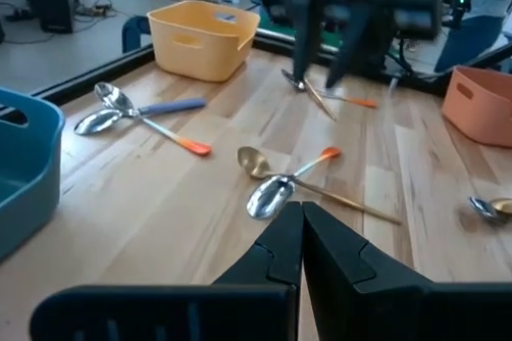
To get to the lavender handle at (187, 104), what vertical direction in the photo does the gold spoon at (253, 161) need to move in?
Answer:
up
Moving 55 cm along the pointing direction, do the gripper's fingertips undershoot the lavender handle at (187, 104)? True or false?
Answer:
false
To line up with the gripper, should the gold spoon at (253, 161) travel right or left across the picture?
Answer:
right
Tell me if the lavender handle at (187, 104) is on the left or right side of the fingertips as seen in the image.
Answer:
left
